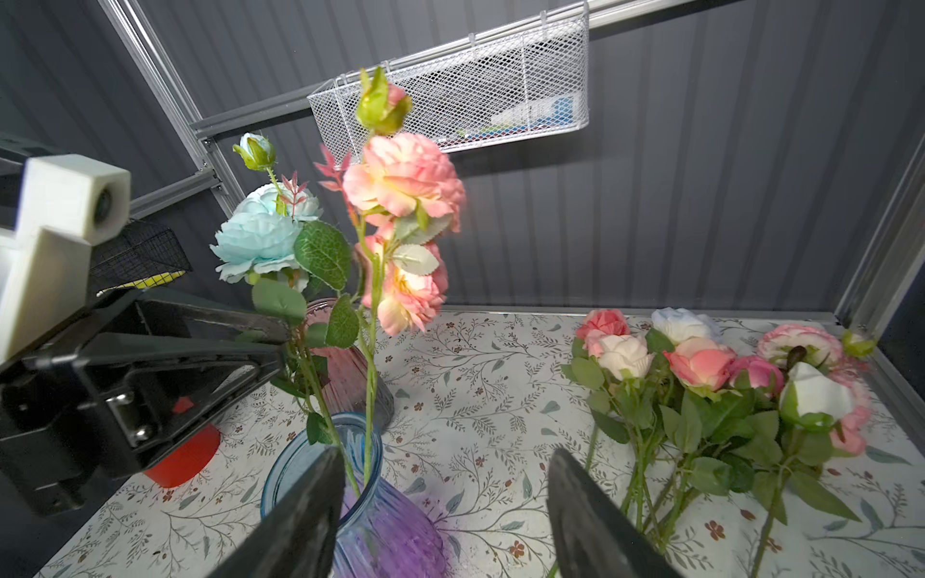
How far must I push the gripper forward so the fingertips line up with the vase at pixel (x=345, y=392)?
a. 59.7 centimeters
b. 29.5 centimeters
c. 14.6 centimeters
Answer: b
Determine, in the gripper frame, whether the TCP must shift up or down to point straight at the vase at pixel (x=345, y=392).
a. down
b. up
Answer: a
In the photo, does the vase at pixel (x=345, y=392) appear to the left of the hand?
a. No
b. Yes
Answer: b
